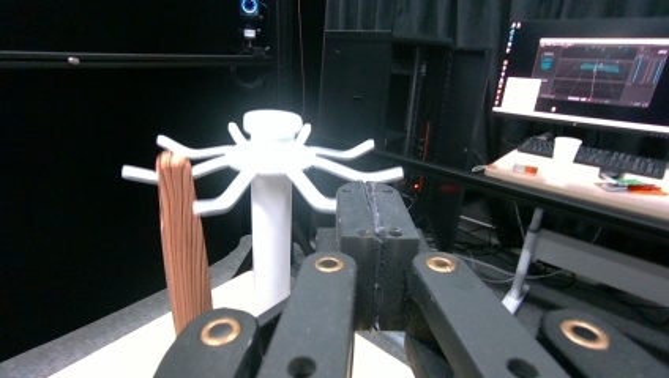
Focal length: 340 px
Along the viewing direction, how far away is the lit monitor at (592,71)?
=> 1.21 m
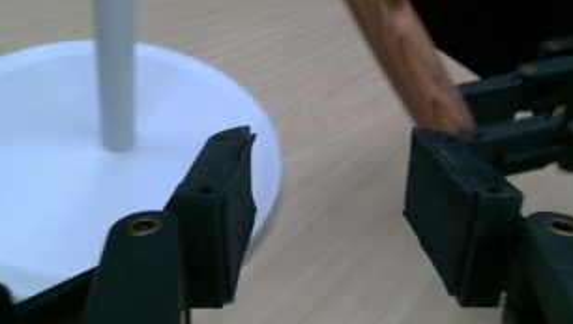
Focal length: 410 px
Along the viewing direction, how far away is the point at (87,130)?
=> 0.26 m
